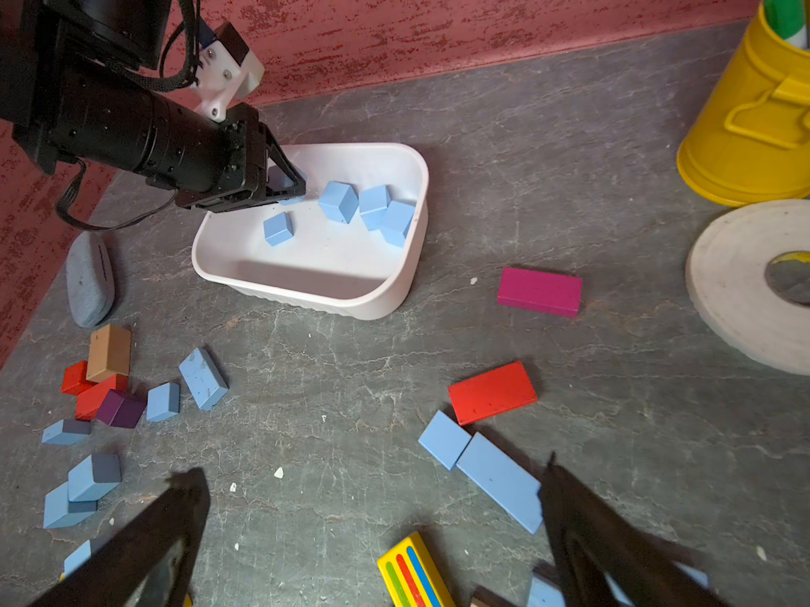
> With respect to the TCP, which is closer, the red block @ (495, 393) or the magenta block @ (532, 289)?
the red block
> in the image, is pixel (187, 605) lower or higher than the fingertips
lower
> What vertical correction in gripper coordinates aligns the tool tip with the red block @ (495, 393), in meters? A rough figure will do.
down by 0.09 m
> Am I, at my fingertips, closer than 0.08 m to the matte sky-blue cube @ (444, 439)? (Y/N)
N
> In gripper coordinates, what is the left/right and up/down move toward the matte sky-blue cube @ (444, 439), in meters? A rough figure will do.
right by 0.06 m, down by 0.12 m
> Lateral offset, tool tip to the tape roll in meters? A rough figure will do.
right by 0.25 m
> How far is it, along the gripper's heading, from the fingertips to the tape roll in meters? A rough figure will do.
0.16 m
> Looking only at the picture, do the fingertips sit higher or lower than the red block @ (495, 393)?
lower
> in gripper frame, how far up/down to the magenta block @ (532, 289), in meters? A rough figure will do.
down by 0.03 m
